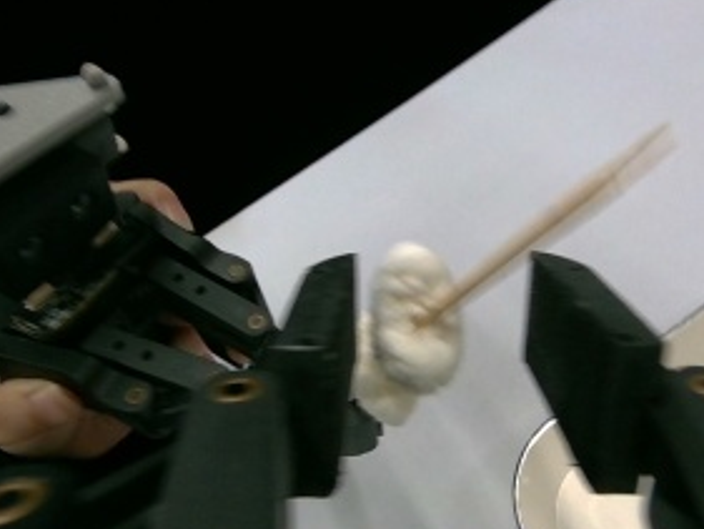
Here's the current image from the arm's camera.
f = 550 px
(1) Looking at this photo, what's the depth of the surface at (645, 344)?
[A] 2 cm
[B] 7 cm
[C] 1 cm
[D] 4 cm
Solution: B
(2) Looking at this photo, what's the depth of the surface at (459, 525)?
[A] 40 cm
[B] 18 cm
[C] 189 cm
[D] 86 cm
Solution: B
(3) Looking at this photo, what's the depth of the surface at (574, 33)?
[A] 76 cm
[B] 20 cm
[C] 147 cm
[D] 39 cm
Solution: D
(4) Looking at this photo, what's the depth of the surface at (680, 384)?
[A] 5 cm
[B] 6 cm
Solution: B
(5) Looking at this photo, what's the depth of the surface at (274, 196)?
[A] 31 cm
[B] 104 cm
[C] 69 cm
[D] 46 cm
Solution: D
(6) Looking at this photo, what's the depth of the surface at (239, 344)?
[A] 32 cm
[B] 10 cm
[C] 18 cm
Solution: C
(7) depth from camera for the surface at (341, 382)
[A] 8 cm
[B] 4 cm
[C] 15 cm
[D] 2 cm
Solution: A
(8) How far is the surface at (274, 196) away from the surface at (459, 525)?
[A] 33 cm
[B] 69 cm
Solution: A
